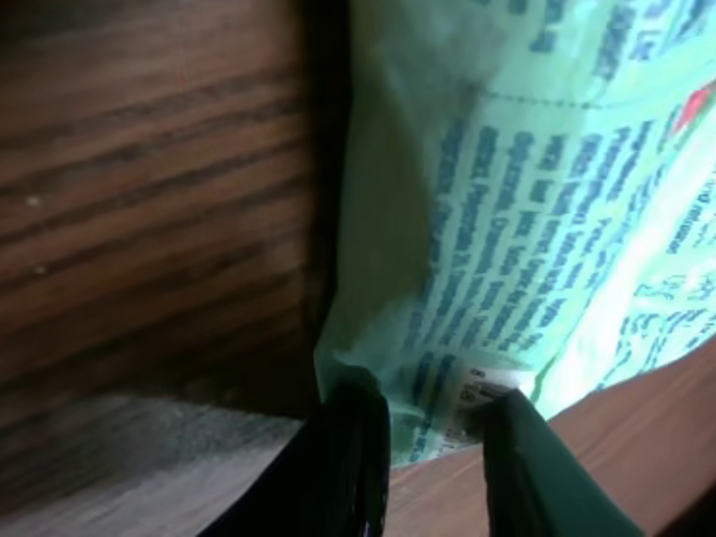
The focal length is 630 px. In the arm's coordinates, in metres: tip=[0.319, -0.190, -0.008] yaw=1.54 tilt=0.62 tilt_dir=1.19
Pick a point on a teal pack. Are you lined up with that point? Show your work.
Teal pack: at (649, 10)
Where the gripper would land if it went straight down: (417, 412)
Offset right in the picture ≈ 0.013 m
Offset up in the picture ≈ 0.065 m
Picture right, in the arm's axes = (cos(yaw), sin(yaw)) = (cos(1.54), sin(1.54)) = (0.031, 1.000)
Picture up, in the arm's axes = (-sin(yaw), cos(yaw)) = (-1.000, 0.031)
Move = offset right × picture right + offset up × picture up = 0.013 × (0.031, 1.000) + 0.065 × (-1.000, 0.031) = (-0.065, 0.015) m
Target = tip + move = (0.319, -0.190) + (-0.065, 0.015) = (0.254, -0.175) m
Length of the move = √((-0.065)² + 0.015²) = 0.067 m
Lined up (within 0.02 m)? 0.067 ≥ 0.02, so no
